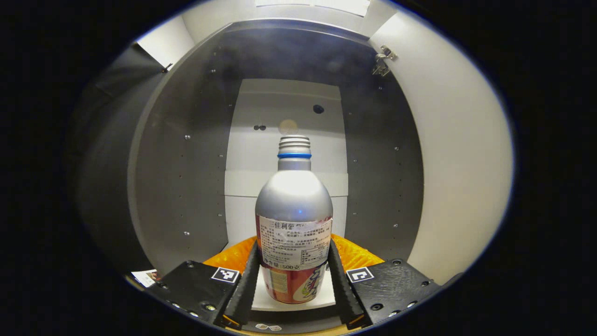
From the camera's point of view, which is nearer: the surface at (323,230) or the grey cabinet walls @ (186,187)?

surface at (323,230)

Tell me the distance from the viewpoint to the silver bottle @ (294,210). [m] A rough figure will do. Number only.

0.09

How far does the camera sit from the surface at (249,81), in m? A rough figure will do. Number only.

0.41

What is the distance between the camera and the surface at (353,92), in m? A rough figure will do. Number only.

0.34

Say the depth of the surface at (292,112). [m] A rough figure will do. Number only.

0.40

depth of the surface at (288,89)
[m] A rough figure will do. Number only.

0.41

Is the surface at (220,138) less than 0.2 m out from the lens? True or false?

False.

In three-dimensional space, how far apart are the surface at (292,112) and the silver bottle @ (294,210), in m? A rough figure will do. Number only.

0.38

